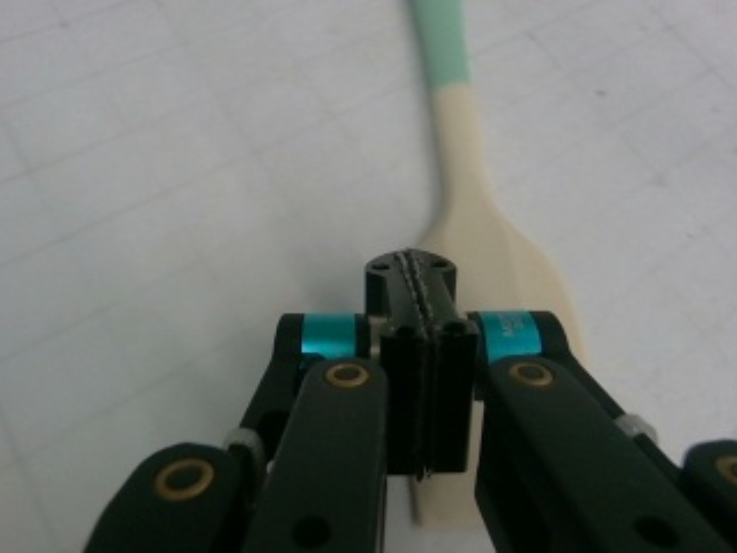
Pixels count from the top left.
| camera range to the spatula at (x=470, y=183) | 133 millimeters. |
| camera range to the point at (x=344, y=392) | 62 millimeters. |
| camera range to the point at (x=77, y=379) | 100 millimeters. |
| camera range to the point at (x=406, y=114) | 138 millimeters. |
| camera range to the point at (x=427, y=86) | 142 millimeters. |
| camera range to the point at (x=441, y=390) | 73 millimeters. |
